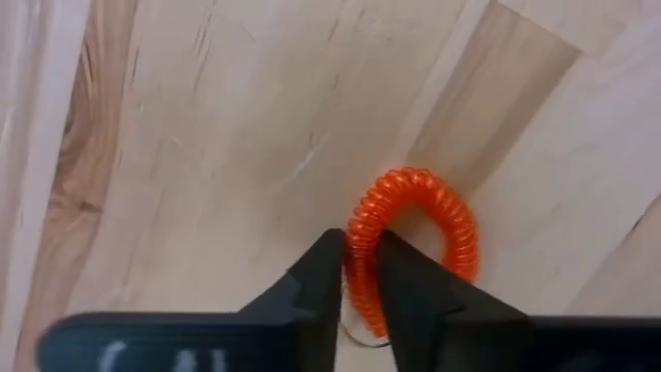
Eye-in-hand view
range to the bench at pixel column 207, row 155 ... 0.077 m
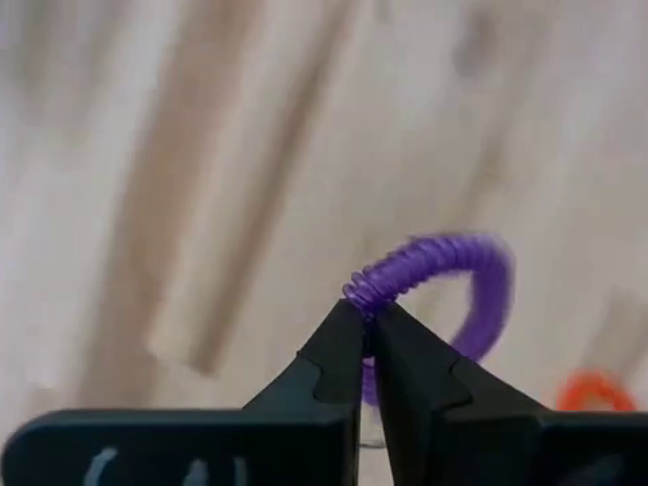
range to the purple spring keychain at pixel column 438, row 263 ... 0.107 m
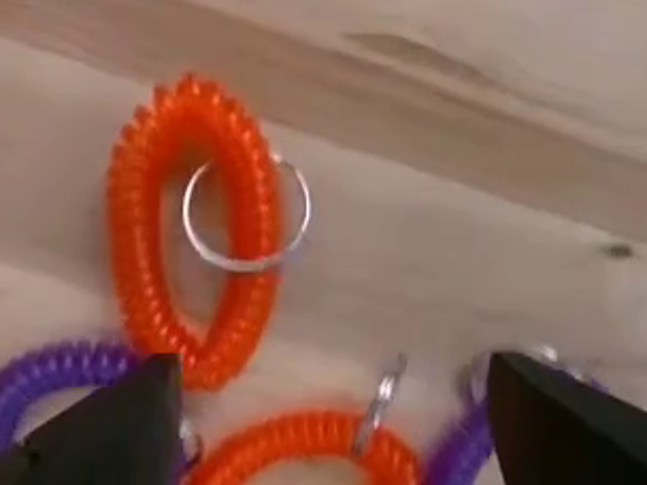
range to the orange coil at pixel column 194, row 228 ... 0.140 m
